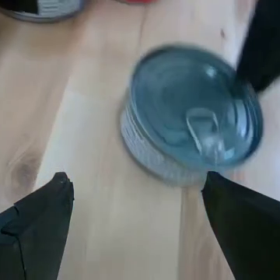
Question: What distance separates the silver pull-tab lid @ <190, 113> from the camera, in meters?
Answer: ~0.144 m

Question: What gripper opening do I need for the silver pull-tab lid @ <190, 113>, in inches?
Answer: ~3.2 in

